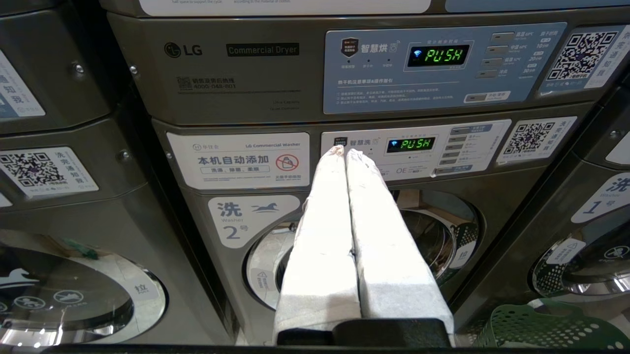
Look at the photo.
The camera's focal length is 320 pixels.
Q1. Which one is closer to the lens, the spot at (339, 82) or the green laundry basket seen at (546, 327), in this image?
A1. the spot at (339, 82)

Q2. what is distance of the spot at (526, 112) to the camera
A2. around 46.2 cm

Q3. Quick one: depth of the spot at (149, 267)?
A3. around 66.5 cm

Q4. What's the distance to the spot at (520, 261) from the camera position?
A4. around 80.8 cm

Q5. The spot at (104, 309) vs the spot at (112, 171), which is nearer the lens?
A5. the spot at (112, 171)

